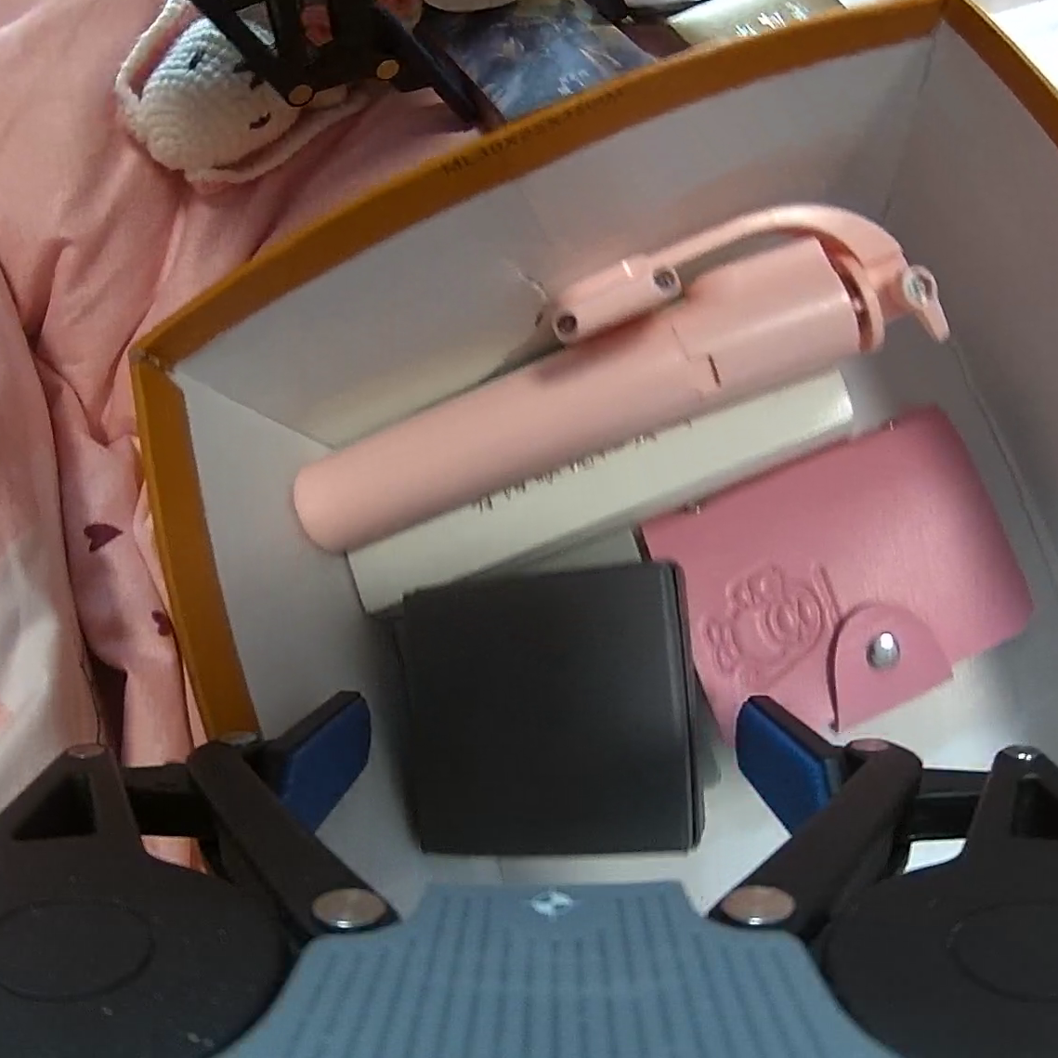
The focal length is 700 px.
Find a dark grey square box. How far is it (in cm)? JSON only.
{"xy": [550, 706], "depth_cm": 17.3}
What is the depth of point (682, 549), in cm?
19.9
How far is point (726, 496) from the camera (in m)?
0.199
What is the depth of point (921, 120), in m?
0.145
